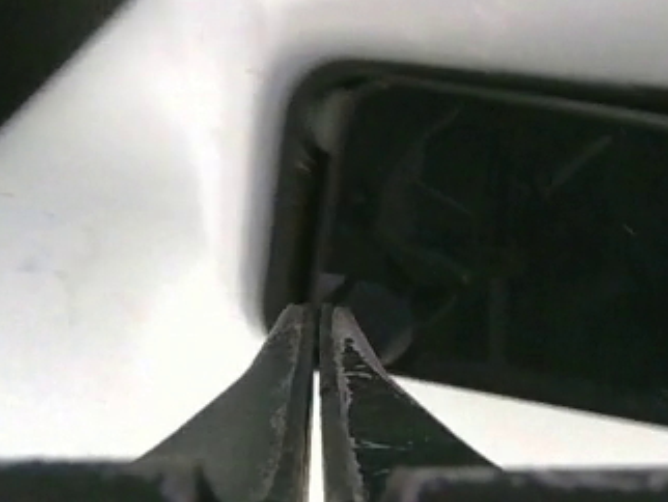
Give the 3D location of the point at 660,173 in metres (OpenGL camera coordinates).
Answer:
(0.067, 0.016, -0.165)

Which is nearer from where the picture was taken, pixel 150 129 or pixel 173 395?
pixel 150 129

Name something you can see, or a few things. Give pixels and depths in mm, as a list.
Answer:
- case [297, 177]: 188 mm

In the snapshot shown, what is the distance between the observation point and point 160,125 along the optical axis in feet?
0.581

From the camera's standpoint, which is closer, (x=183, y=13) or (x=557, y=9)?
(x=183, y=13)

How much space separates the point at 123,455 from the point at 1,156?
0.080 metres

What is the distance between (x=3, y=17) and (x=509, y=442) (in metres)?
0.173

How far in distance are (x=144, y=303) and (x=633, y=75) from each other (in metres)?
0.134

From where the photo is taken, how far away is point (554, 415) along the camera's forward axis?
237 millimetres

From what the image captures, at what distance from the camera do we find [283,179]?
0.616ft

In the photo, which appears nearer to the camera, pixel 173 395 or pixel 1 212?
pixel 1 212

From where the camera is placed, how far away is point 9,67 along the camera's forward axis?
15.8 centimetres

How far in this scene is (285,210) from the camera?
0.190m

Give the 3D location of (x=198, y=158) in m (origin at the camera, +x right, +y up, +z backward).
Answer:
(-0.031, 0.021, -0.182)

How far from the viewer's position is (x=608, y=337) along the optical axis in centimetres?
17.0

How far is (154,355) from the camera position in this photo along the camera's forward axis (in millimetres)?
196

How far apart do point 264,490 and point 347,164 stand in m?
0.120

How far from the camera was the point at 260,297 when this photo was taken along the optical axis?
198 mm
